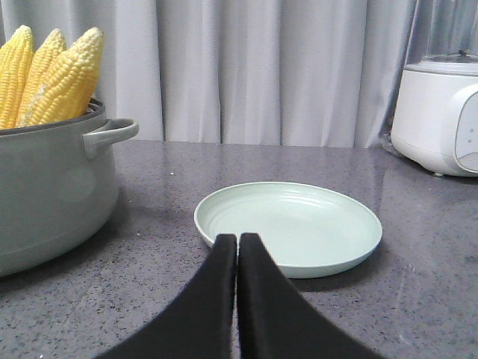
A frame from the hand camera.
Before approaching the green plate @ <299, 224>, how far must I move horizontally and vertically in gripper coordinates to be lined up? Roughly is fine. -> right by 7 cm, then down by 14 cm
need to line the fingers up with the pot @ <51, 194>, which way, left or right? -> left
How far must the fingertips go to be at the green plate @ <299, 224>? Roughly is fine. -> 32 cm
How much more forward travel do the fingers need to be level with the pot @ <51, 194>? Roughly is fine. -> 19 cm
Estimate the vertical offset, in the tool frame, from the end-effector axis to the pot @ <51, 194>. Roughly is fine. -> down by 6 cm
